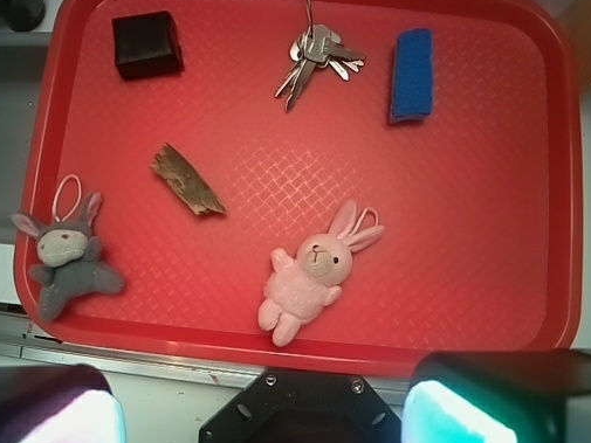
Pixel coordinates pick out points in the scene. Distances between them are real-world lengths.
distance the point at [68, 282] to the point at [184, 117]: 14.8 cm
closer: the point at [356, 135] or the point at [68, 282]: the point at [68, 282]
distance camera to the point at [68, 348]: 26.1 cm
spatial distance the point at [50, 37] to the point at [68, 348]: 24.6 cm
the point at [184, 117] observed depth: 29.3 cm
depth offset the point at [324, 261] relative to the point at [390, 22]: -6.8 cm
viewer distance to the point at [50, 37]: 28.7 cm
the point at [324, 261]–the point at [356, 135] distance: 10.6 cm
